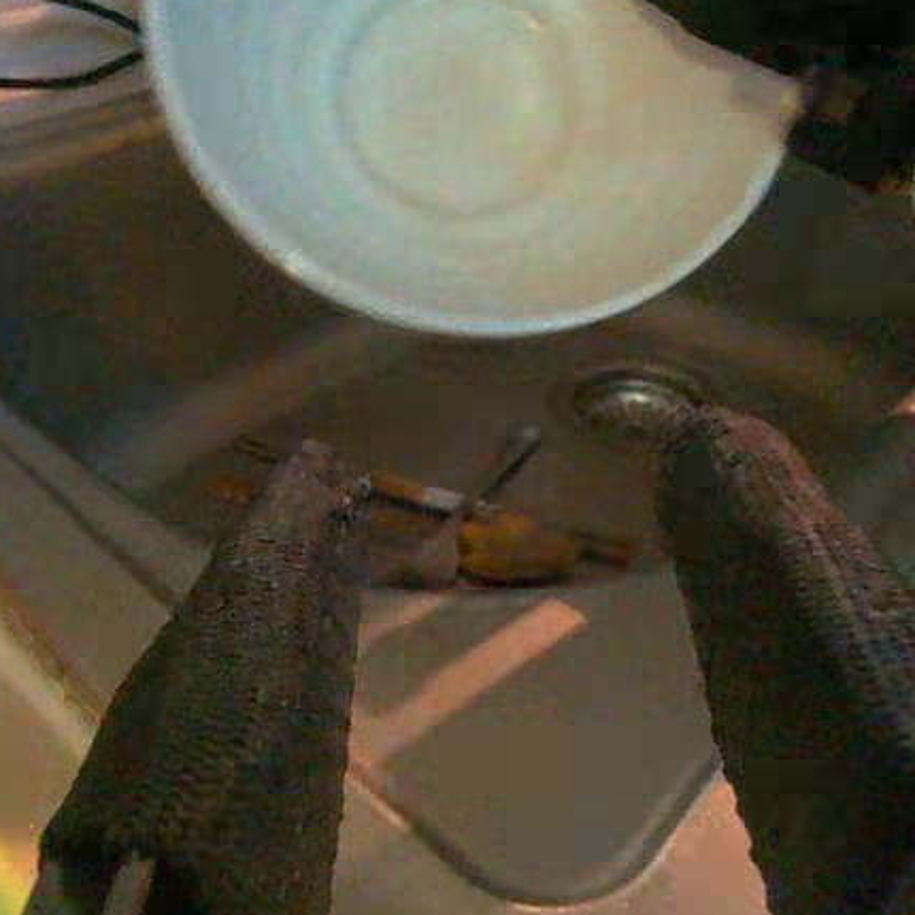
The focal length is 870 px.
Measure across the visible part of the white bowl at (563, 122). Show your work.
Real size: about 15.9 cm
Edge pixels: (171, 122), (790, 122)
Size in pixels = 790 - 171 = 619 px
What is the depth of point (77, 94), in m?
0.451
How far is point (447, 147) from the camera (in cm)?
26.3
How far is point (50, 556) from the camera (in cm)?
18.5
